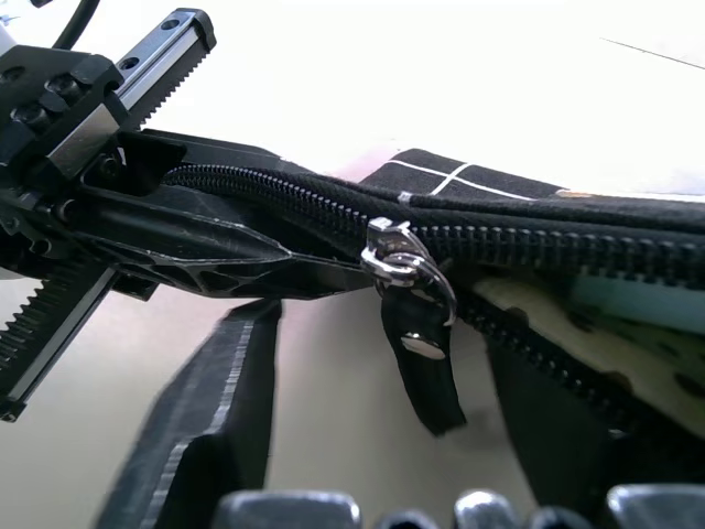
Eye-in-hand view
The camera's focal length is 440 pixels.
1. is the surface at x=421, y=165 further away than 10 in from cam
No
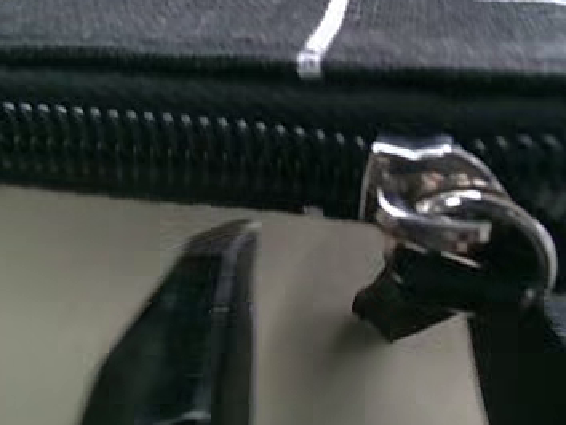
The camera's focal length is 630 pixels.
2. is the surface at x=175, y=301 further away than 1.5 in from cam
Yes
